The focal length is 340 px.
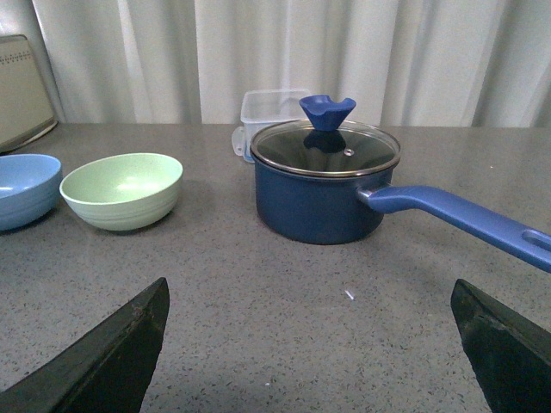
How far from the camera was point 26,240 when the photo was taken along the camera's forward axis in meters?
0.384

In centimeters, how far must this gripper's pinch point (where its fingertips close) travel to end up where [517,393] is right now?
5.6

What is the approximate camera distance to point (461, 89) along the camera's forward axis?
27.90 inches

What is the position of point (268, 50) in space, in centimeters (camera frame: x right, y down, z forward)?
(-1.5, -32.6, 69.3)

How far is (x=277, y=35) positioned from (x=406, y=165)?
0.363m

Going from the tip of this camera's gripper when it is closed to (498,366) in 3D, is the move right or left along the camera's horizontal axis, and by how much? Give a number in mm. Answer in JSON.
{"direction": "right", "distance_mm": 45}

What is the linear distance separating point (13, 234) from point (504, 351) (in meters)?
0.476

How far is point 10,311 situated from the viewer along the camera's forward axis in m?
0.295

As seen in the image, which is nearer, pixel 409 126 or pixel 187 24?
pixel 187 24

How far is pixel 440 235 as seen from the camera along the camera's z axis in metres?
0.393

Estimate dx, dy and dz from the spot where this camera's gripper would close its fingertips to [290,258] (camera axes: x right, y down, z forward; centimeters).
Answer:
(0.7, 2.7, 25.7)

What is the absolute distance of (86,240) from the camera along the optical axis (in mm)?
384

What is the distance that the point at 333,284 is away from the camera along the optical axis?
1.064 ft

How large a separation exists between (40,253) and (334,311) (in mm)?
314

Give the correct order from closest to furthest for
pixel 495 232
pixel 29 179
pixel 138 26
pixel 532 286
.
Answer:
1. pixel 495 232
2. pixel 532 286
3. pixel 29 179
4. pixel 138 26

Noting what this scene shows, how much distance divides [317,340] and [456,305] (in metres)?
0.189

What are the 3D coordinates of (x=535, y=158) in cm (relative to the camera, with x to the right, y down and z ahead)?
(45.2, -9.1, 59.1)

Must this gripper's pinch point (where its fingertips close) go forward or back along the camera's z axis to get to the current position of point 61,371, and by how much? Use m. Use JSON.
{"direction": "back", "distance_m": 0.036}

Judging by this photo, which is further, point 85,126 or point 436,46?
point 85,126

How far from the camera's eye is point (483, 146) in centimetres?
64.1

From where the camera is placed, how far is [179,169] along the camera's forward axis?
0.416 meters

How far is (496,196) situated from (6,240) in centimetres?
62.3

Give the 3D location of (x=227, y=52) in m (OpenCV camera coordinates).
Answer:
(-0.097, -0.319, 0.685)

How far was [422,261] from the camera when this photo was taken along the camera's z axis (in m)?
0.353

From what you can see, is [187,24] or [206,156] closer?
[206,156]

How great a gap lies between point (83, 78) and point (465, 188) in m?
0.751

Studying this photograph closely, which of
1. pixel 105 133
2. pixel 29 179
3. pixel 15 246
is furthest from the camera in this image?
pixel 105 133
